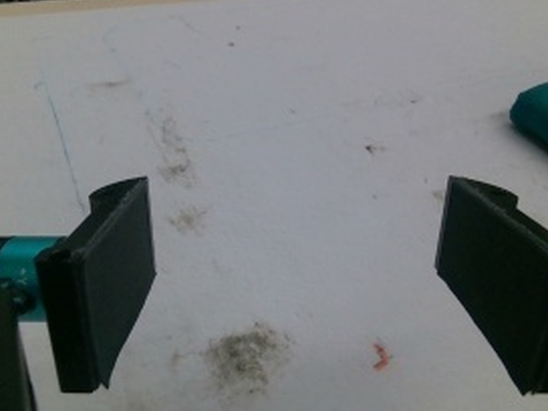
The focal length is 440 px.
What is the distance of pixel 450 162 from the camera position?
0.900 ft

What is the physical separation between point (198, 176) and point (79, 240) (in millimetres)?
164

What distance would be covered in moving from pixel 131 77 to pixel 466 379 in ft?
0.870

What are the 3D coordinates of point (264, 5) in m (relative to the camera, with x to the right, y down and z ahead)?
(-0.009, -0.193, 0.418)

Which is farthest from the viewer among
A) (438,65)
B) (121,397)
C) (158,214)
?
(438,65)

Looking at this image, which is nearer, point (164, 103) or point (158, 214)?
point (158, 214)

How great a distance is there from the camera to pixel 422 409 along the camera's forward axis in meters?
0.164

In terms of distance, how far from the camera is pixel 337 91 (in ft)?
1.044

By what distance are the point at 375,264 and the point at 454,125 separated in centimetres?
14.8

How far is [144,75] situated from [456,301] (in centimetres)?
24.1

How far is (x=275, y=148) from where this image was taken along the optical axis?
26.2 centimetres

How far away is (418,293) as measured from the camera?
201 mm

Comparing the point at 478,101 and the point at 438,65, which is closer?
the point at 478,101

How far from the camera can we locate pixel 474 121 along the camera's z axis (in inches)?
12.32

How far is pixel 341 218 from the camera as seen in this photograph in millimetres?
227

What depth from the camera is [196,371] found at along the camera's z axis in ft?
0.531

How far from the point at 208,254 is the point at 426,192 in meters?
0.130

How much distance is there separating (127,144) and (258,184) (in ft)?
0.262

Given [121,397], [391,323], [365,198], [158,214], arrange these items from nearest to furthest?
[121,397], [391,323], [158,214], [365,198]

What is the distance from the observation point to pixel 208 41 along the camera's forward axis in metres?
0.349

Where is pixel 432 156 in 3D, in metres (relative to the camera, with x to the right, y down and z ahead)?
(0.099, -0.031, 0.276)

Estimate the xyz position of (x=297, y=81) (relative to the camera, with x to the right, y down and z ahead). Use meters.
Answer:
(0.017, -0.091, 0.322)

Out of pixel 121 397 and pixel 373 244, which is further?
pixel 373 244
